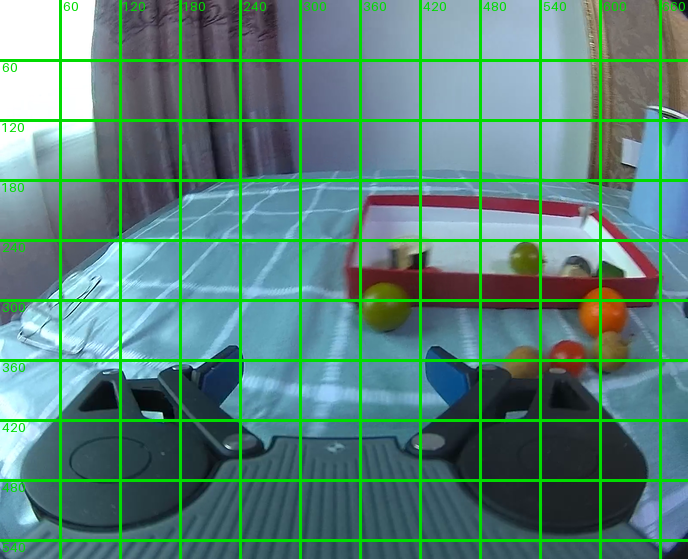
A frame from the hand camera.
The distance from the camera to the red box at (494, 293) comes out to 225 millimeters.
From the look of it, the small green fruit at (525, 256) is 249 millimeters from the camera.
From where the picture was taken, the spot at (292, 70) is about 1164 millimeters away.
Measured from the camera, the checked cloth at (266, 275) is 305 millimeters away.
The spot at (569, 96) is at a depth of 775 millimeters.
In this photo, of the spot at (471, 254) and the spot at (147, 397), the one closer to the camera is the spot at (147, 397).
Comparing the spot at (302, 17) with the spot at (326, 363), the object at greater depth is the spot at (302, 17).
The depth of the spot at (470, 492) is 44 millimeters.
